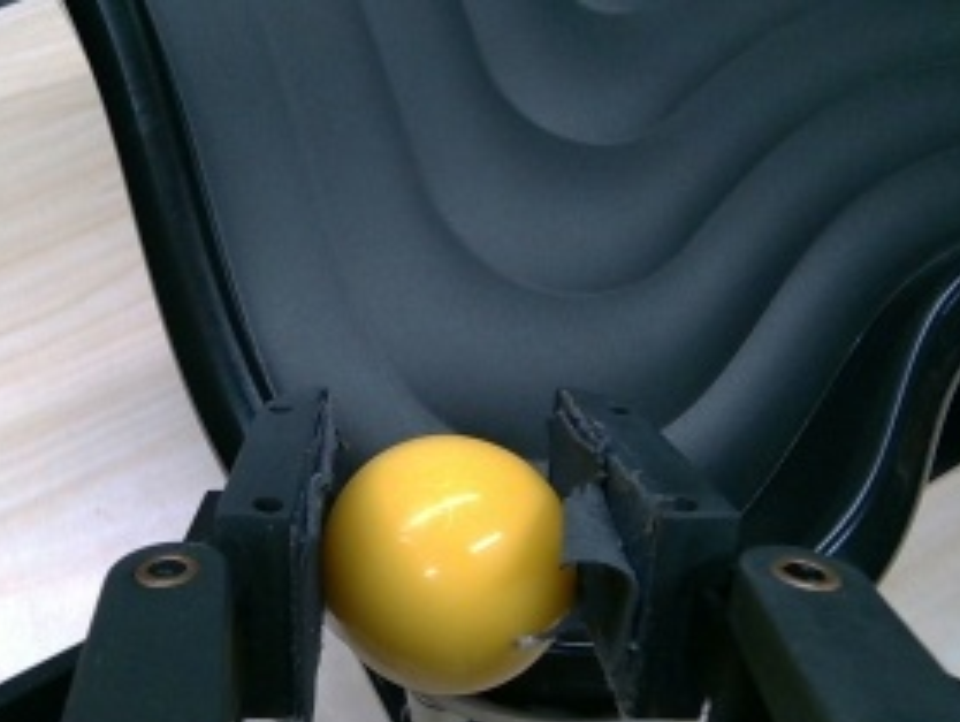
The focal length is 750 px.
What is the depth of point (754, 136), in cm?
16.1
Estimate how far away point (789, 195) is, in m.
0.157
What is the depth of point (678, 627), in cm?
7.6
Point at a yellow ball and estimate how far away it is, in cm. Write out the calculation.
Pixel: (447, 578)
Edge pixels: (448, 437), (448, 692)
Span in pixels = 692 - 437 = 255 px
True span ~ 3.1 cm
Distance = focal length * true span / span in pixels = 750 * 3.1 / 255 = 9.1 cm
